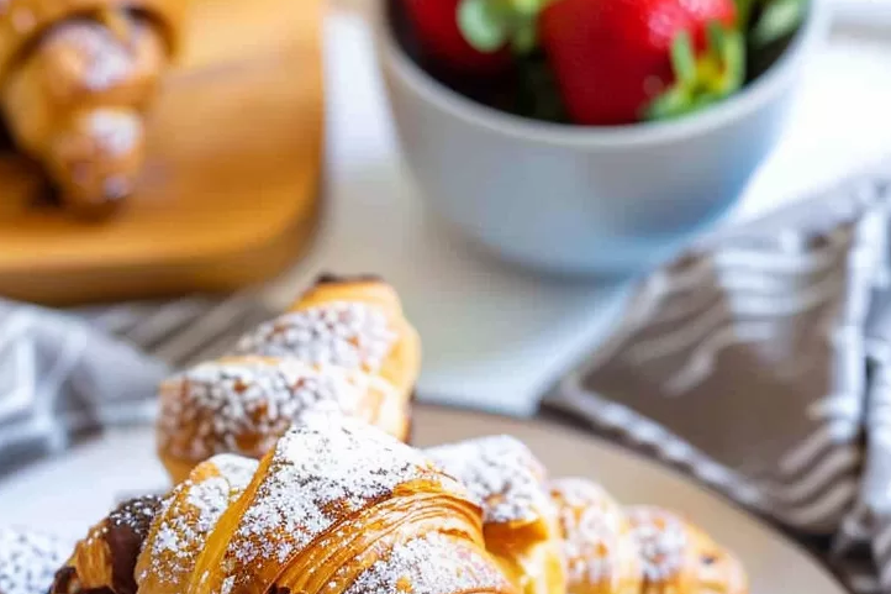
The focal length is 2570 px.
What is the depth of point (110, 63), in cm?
76.6
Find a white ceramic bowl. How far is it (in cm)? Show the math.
Location: (583, 167)
Edges: (407, 161), (759, 163)
Size in pixels = sqrt((759 - 407)^2 + (163 - 161)^2) = 352 px
Real size ≈ 9.8 cm
Depth = focal length * real size / size in pixels = 2570 * 9.8 / 352 = 71.6 cm
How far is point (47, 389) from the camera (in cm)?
69.3
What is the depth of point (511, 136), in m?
0.70
